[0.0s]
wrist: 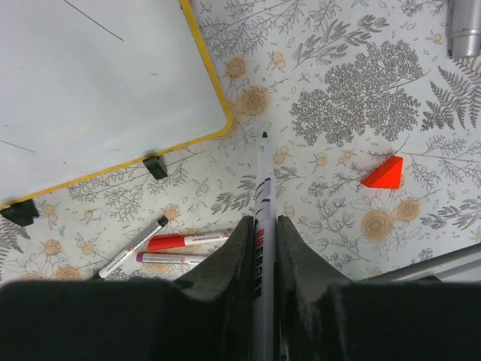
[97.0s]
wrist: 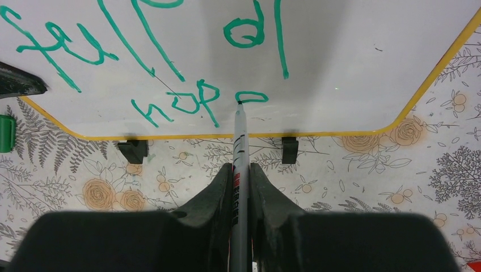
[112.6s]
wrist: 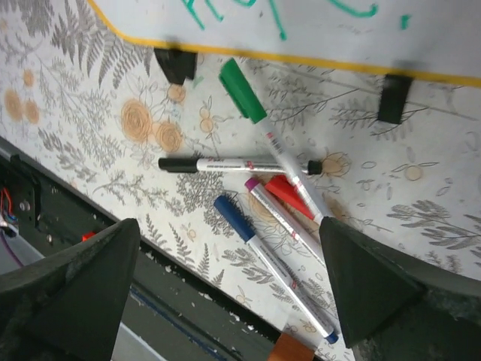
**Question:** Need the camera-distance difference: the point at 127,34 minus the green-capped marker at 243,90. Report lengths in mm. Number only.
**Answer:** 38

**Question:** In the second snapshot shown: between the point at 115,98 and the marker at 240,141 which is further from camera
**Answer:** point at 115,98

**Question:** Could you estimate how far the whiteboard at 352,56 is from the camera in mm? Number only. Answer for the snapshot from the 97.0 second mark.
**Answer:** 142

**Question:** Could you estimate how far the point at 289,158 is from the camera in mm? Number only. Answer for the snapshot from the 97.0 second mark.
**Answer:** 221

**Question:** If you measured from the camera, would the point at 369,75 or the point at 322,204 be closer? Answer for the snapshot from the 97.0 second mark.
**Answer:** point at 369,75

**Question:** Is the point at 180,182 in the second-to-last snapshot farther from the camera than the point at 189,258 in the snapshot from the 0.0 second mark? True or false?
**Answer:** false

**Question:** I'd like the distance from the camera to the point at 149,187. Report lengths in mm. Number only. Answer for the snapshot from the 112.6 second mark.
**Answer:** 313

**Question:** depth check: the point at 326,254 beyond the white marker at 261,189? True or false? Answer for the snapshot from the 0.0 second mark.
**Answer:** true

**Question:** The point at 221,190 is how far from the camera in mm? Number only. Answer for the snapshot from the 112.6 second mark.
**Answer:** 271

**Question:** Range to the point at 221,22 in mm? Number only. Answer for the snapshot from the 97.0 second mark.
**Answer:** 129

